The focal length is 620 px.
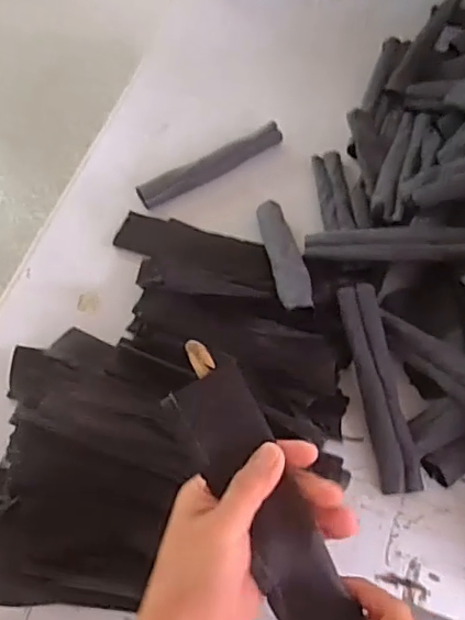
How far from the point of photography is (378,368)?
564 millimetres

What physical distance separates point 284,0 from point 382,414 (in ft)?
2.076

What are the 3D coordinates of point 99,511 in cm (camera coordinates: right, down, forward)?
(-10.1, 15.2, 45.9)

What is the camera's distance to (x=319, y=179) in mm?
714

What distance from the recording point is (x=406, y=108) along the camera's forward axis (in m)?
0.751

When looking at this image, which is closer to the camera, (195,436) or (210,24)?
(195,436)

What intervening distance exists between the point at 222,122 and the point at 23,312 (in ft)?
1.175

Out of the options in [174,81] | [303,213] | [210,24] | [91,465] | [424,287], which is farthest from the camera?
[210,24]

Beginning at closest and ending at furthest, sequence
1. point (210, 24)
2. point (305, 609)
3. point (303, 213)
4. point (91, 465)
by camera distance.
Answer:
point (305, 609) < point (91, 465) < point (303, 213) < point (210, 24)

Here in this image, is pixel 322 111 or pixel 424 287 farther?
pixel 322 111

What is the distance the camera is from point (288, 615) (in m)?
0.377

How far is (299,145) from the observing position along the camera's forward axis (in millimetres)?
755

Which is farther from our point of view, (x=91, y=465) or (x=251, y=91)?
(x=251, y=91)

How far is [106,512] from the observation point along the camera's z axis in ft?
1.504

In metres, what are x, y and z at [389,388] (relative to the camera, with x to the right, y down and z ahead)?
(0.140, 0.070, 0.561)

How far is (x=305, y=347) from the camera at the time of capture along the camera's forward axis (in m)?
0.586

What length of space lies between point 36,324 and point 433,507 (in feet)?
1.339

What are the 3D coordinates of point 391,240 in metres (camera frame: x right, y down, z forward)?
(0.157, -0.069, 0.620)

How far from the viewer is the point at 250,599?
0.372 meters

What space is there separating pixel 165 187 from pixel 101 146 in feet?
0.329

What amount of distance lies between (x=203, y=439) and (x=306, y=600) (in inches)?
4.48

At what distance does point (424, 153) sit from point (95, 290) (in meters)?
0.386

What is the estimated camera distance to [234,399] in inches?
15.15
